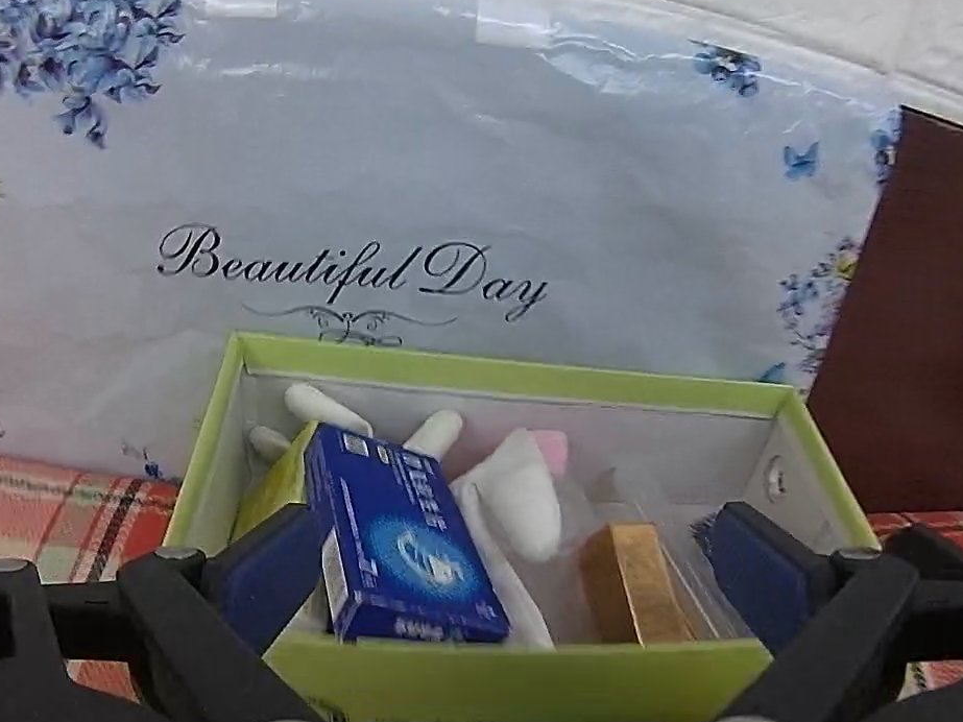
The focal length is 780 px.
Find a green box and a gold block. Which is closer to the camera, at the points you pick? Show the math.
Green box: at (526, 673), depth: about 23.1 cm
Gold block: at (635, 583), depth: about 28.9 cm
Compare the depths: 23.1 < 28.9
Closer to the camera: green box
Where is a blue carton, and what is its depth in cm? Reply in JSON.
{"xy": [410, 536], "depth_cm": 26.0}
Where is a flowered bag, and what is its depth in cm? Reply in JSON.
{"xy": [368, 203], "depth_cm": 31.5}
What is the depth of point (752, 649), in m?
0.239
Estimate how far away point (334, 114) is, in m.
0.294
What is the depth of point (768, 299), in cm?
36.0
